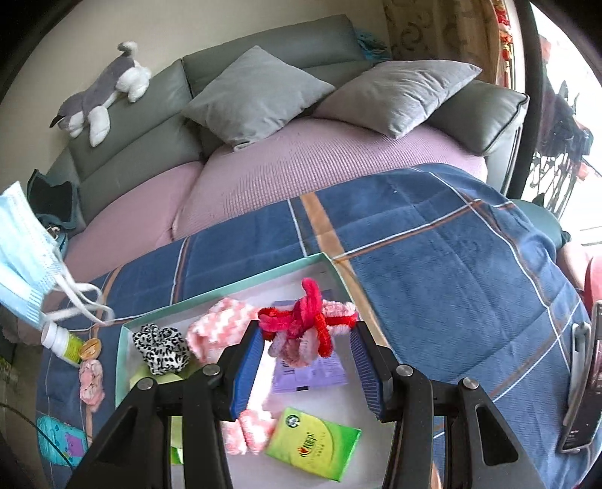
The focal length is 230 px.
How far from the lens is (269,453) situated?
134mm

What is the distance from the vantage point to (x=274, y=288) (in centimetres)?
25.6

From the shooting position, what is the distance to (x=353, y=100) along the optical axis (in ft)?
1.588

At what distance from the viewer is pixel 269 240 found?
31.8 centimetres

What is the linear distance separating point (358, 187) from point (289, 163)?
0.588ft

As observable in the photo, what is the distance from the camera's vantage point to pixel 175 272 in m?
0.322

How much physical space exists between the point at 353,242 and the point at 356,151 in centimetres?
27.2

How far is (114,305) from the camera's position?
0.307m

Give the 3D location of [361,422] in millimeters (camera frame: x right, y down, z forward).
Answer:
(46, 129, 155)

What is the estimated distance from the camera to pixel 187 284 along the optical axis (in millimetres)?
297

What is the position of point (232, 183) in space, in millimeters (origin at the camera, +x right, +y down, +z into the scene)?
(-160, -181, 471)

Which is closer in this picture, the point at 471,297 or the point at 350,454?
the point at 350,454

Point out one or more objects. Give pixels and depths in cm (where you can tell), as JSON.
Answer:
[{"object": "teal pouch", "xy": [60, 438]}, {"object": "purple packet", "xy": [309, 374], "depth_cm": 17.7}, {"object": "white bottle", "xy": [60, 340]}, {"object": "blanket", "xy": [432, 245], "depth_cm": 24.1}, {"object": "pink scrunchie", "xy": [91, 381]}, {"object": "gold disc", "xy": [91, 347]}]

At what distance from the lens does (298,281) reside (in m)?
0.255

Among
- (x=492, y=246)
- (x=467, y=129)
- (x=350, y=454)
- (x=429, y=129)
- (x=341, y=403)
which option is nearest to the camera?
(x=350, y=454)

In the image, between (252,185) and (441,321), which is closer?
(441,321)

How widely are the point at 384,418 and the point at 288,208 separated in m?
0.337

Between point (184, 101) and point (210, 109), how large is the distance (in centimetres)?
32.2
